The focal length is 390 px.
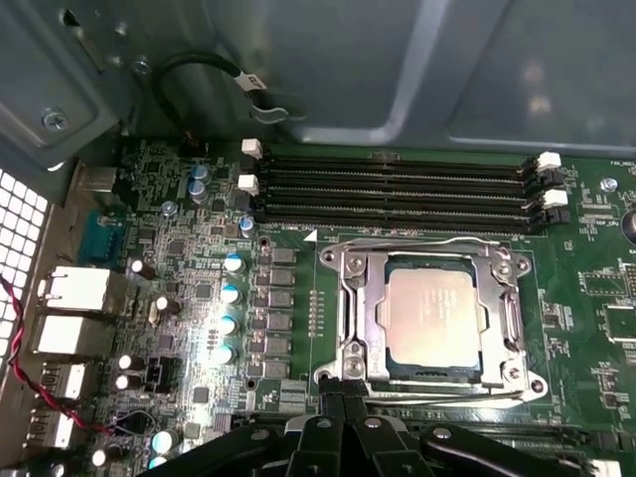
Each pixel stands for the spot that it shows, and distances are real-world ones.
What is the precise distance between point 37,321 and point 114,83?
9.8cm

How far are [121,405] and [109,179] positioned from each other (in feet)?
0.33

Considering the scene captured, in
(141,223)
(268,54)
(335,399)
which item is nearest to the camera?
(335,399)

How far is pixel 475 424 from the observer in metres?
0.17

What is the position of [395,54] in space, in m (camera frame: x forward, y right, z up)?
(0.158, 0.031, 0.077)

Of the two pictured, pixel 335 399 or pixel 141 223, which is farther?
pixel 141 223

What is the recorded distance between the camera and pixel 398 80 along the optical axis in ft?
0.56

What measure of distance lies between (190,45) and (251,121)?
50 millimetres

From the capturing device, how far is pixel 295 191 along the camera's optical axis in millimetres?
202

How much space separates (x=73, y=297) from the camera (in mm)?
154

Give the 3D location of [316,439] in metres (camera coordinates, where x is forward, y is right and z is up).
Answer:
(0.102, 0.000, -0.051)

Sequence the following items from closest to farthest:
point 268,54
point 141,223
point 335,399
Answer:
point 335,399
point 268,54
point 141,223

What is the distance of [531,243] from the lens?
195 mm

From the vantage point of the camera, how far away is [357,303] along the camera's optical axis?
0.18m

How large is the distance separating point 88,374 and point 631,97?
26.2 centimetres

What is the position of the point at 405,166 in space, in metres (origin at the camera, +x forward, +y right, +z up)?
(0.204, 0.046, 0.040)

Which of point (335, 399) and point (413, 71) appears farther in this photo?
point (413, 71)

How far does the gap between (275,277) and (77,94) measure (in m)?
0.10

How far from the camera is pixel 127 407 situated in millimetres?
169

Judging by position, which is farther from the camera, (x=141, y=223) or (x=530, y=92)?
(x=141, y=223)

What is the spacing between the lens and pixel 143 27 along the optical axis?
147 mm

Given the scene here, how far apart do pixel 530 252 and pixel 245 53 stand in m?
0.16

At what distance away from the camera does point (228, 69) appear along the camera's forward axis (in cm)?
16.4
